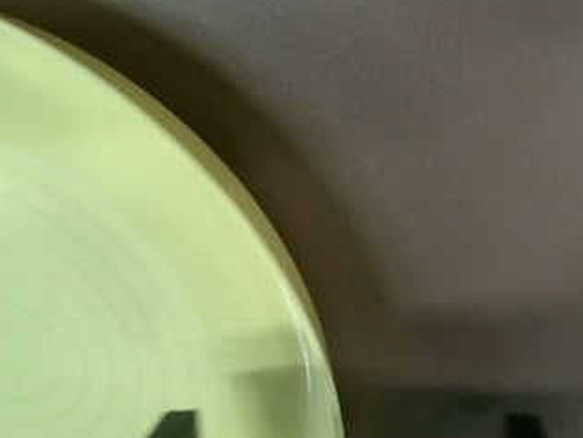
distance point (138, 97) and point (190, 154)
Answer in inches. 0.6 in
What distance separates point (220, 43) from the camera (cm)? 13.2 cm
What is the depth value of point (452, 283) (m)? 0.139 m
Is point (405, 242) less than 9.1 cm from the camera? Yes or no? no
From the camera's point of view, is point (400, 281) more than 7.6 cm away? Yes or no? yes
